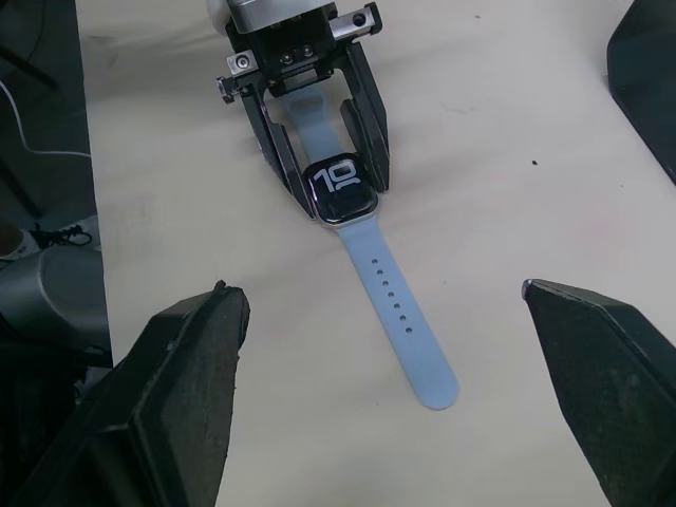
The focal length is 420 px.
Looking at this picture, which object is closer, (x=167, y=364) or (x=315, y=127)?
(x=167, y=364)

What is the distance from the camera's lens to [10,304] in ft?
1.04

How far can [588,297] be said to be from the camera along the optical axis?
0.08 meters

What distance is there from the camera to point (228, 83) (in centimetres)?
21.9

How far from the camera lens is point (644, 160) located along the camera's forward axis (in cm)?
25.0

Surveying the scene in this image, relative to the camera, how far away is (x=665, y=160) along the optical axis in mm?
234

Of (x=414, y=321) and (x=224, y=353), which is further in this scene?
(x=414, y=321)

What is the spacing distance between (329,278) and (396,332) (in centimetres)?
4.7

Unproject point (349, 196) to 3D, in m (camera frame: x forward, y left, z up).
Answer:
(0.228, -0.006, 0.029)

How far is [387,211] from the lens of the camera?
24.0 centimetres

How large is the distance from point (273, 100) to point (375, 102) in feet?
0.25

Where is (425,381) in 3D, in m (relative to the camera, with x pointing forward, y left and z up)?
(0.197, -0.042, -0.063)

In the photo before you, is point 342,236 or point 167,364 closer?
point 167,364

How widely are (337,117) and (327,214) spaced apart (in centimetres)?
7.1

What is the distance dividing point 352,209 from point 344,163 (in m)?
0.03

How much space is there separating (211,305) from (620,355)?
73mm

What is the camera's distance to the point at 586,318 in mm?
76

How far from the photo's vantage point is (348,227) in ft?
0.75

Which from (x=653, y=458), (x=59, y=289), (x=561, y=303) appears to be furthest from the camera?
(x=59, y=289)

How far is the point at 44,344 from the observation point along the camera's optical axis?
1.060 ft

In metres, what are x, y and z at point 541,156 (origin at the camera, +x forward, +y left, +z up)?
(0.250, -0.124, 0.057)

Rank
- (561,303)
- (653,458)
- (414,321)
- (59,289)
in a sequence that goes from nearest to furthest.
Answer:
(653,458) < (561,303) < (414,321) < (59,289)

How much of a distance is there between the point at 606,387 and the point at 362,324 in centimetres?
14.7
